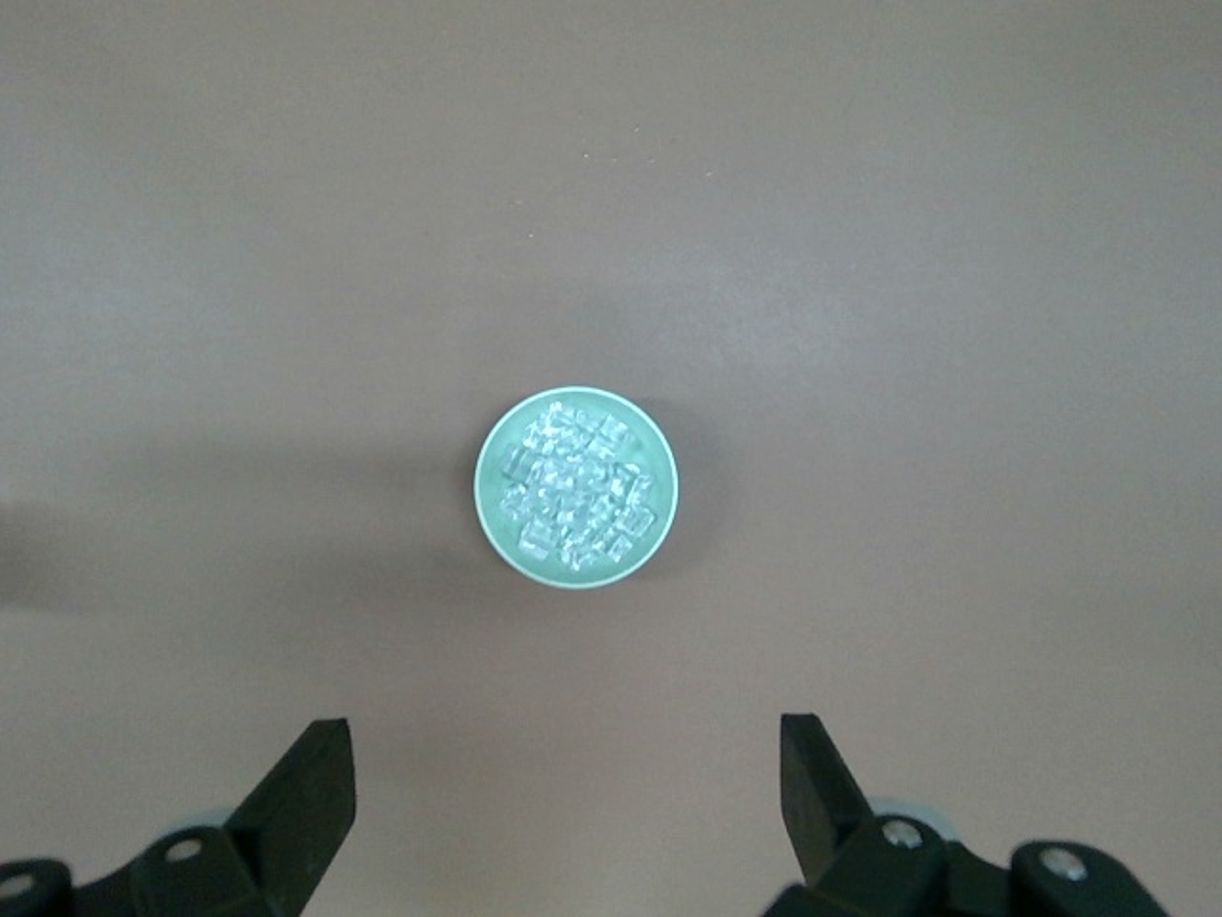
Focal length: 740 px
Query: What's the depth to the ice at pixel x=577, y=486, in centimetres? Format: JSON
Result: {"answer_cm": 52.2}
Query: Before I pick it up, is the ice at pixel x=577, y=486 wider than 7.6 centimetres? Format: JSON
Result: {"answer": true}
